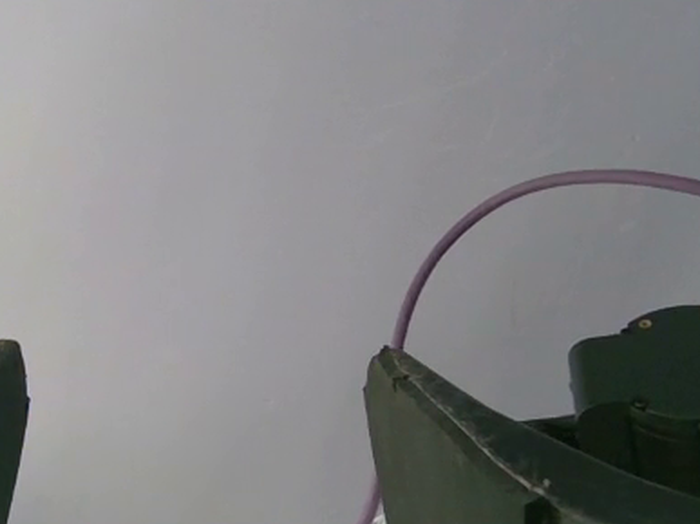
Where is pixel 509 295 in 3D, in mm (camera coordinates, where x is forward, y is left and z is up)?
(761, -143, -31)

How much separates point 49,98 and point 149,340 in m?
0.25

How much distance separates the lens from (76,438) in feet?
2.45

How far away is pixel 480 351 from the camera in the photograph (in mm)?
764

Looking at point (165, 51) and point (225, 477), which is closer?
point (165, 51)

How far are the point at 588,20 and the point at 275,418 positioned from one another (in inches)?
18.12

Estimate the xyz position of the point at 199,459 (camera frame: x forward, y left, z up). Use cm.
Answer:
(75.6, 14.9, -19.6)

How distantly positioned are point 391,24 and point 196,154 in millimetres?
213

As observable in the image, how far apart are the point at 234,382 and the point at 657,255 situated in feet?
1.33

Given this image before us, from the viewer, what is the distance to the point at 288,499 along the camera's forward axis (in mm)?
766

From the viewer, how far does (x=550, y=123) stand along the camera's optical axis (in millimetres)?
747

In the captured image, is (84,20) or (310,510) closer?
(84,20)

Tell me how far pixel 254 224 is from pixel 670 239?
377 millimetres

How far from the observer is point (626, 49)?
74.5 centimetres

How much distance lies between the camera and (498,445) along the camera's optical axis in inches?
3.88

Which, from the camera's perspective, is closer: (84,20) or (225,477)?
(84,20)

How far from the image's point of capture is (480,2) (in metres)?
0.73

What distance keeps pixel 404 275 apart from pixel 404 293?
0.056ft

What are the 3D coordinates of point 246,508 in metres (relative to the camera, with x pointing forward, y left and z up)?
(0.765, 0.103, -0.244)

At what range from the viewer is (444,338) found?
2.495 feet

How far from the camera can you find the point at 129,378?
74.3cm
